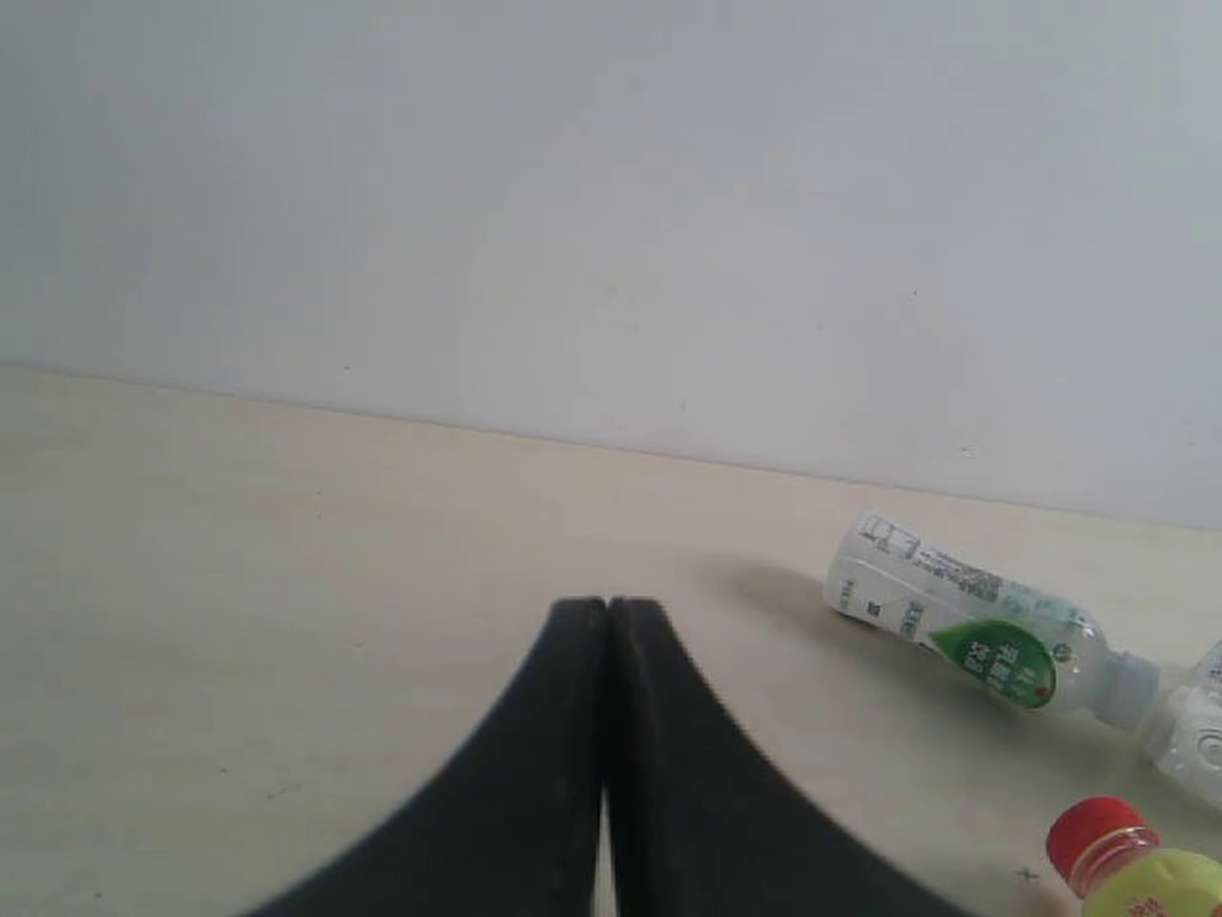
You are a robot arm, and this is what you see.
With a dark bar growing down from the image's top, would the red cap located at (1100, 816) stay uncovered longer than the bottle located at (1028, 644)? yes
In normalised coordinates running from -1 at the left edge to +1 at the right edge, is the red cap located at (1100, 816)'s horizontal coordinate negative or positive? positive
